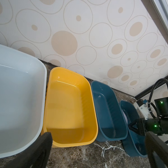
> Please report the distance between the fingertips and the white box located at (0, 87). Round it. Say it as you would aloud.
Twelve inches
